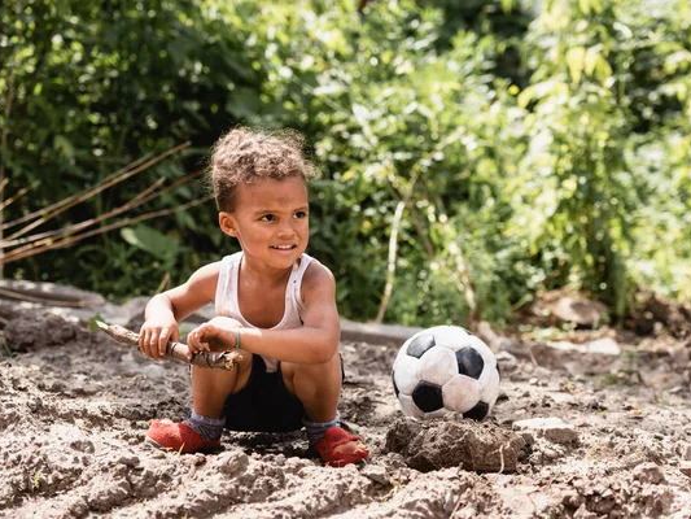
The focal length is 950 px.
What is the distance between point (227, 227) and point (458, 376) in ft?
2.99

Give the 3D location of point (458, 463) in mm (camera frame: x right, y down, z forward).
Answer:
(318, 575, 2679)

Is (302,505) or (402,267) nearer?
(302,505)

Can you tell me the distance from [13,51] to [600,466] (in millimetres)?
4302

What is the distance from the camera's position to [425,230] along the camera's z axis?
6.34m

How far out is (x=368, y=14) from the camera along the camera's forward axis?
681 centimetres

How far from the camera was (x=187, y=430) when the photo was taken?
288cm

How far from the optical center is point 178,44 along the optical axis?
19.6 ft

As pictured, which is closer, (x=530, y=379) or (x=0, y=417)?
(x=0, y=417)

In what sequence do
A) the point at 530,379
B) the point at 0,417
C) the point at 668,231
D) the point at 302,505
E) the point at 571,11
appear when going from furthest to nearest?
the point at 668,231 > the point at 571,11 > the point at 530,379 > the point at 0,417 > the point at 302,505

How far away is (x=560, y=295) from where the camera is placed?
6182mm

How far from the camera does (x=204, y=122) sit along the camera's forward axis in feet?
20.8

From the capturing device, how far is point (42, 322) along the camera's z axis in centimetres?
432

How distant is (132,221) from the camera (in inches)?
215

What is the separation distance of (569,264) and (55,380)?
364 centimetres

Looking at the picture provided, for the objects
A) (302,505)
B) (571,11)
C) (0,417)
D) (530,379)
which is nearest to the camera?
(302,505)

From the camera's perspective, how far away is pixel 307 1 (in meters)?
7.36

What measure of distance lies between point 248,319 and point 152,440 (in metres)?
0.46

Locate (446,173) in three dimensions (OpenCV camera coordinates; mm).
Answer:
(681, -581, 6408)

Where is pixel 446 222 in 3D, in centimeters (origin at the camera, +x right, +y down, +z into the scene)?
(66, -24, 621)

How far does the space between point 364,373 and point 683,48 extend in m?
3.80

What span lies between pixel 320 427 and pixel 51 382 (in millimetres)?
1079

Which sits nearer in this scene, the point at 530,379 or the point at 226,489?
the point at 226,489
